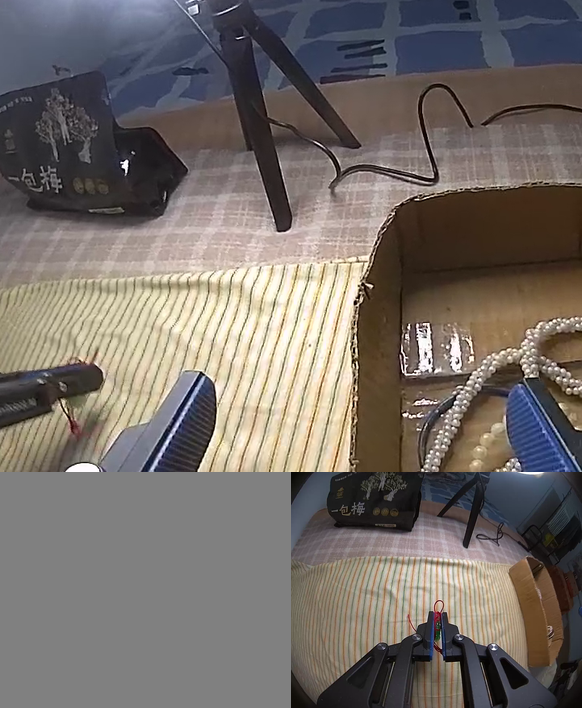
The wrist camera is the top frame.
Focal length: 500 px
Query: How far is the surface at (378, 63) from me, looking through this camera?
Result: 58.2 cm
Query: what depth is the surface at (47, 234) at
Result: 49.7 cm
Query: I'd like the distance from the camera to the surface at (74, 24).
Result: 85.5 cm
